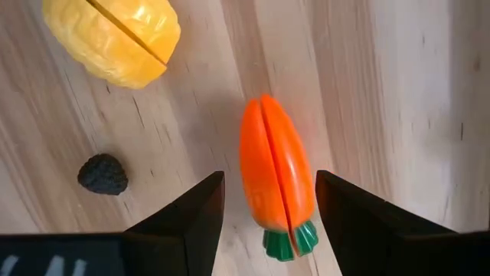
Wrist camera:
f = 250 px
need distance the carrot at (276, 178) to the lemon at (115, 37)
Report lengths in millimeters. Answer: 91 mm
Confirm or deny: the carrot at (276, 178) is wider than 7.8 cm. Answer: No
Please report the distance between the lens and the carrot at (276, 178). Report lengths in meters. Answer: 0.122 m
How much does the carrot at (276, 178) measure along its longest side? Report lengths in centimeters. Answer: 9.0 cm
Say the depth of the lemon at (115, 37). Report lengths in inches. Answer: 3.7 in
